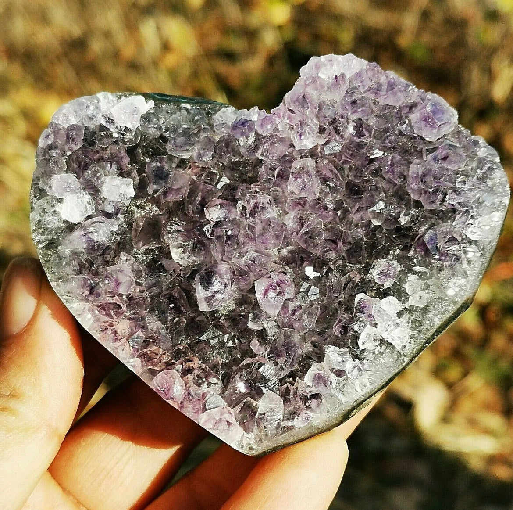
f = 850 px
the amethyst geode heart camera depth:
146 mm
point (284, 328) camera depth:
148 mm
point (461, 264) camera depth:
145 mm
point (415, 206) camera depth:
146 mm
point (28, 351) camera depth:
152 mm
d(point (415, 206), the amethyst geode heart near (268, 241)):
26 mm
